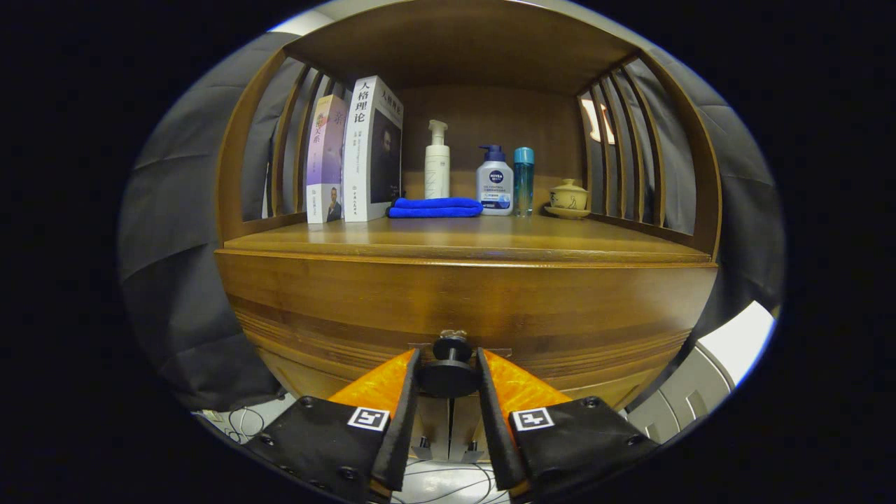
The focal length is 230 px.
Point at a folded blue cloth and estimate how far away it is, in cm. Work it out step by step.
Pixel: (435, 207)
Opposite edges: (389, 208), (483, 207)
Apparent size = sqrt((483 - 389)^2 + (208 - 207)^2) = 94 px
Physical size ≈ 13.4 cm
Distance = focal length * physical size / apparent size = 230 * 13.4 / 94 = 32.8 cm
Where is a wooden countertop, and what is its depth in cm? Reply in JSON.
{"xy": [462, 241], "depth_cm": 15.0}
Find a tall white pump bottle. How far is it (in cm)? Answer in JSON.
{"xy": [437, 161], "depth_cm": 34.6}
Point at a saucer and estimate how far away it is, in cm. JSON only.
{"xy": [567, 214], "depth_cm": 35.8}
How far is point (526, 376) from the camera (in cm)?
9.6
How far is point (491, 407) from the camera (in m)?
0.07
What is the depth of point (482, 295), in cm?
13.1
